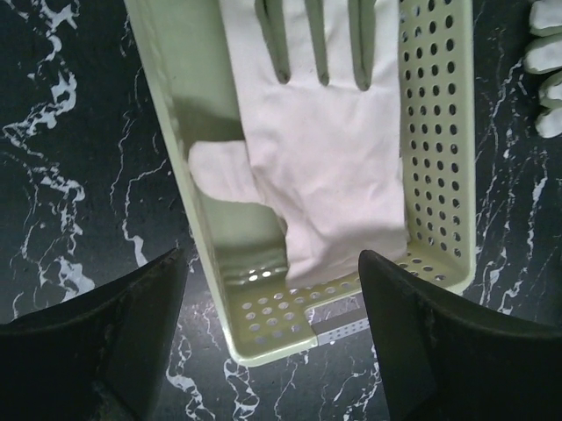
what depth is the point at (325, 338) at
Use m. about 0.26 m
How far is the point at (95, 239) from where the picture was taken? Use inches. about 11 in
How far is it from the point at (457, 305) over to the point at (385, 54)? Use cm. about 24 cm
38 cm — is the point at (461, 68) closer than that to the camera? yes
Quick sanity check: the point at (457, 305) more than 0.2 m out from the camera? no
